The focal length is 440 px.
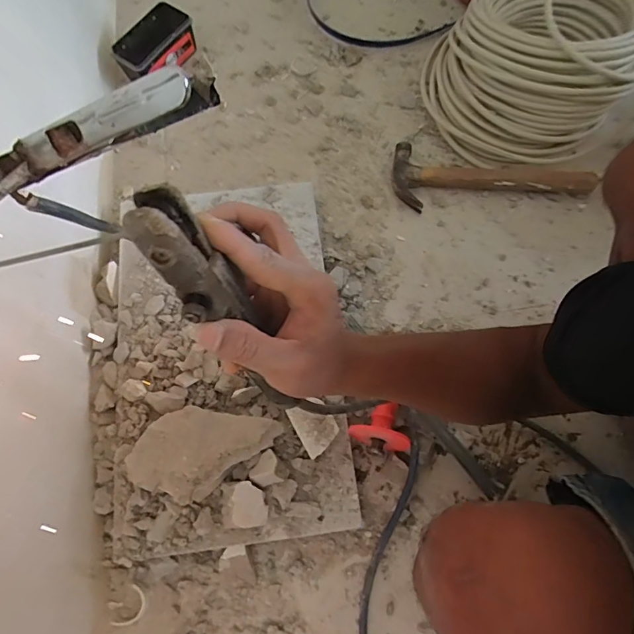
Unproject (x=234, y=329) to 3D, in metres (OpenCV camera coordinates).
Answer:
(-0.046, 0.007, 0.246)

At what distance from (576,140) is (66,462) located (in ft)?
2.737

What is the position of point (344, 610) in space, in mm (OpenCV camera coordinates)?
(34, 359, 540)

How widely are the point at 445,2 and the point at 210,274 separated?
84.7 cm

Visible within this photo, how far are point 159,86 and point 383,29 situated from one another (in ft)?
2.294

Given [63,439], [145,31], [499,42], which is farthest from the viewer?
[145,31]

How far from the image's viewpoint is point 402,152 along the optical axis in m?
0.705

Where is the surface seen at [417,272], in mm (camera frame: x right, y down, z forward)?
(152, -67, 666)

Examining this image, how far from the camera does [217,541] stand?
52.7 centimetres

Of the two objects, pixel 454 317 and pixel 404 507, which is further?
pixel 454 317

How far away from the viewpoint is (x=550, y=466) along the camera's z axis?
1.892 feet

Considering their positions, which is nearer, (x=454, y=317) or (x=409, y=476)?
(x=409, y=476)

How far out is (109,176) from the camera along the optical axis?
2.331ft

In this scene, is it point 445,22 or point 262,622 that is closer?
point 262,622

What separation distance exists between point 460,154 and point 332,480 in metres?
0.537

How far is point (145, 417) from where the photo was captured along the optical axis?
0.554 m

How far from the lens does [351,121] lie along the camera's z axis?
2.450 ft

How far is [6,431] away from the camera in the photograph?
0.458 metres

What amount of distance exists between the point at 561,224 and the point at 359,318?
0.345 meters

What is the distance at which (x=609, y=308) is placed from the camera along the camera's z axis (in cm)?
33.6

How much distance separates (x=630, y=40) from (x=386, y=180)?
371 millimetres

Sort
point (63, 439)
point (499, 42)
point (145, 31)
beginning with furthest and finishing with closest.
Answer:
point (145, 31) > point (499, 42) > point (63, 439)

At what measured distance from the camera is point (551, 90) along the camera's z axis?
0.623 metres
